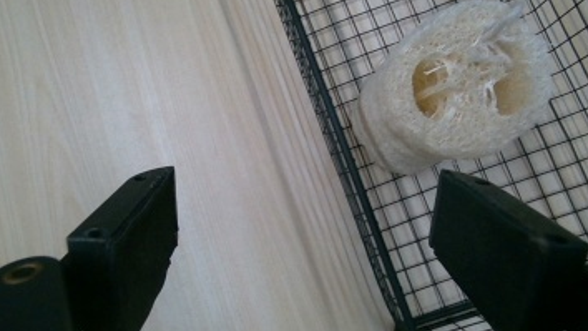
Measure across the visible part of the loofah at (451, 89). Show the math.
Physical size ~ 5.8 cm
Endpoints: (413, 33), (493, 152)
Size in the image = sqrt((493 - 413)**2 + (152 - 33)**2) = 143 px
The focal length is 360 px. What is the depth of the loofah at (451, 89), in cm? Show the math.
Depth = focal length * physical size / size in the image = 360 * 5.8 / 143 = 14.6 cm
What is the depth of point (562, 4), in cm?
21.6
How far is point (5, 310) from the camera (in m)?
0.054
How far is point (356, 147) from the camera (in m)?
0.220
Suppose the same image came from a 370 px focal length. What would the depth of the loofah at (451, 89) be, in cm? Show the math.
Depth = focal length * physical size / size in the image = 370 * 5.8 / 143 = 15.0 cm
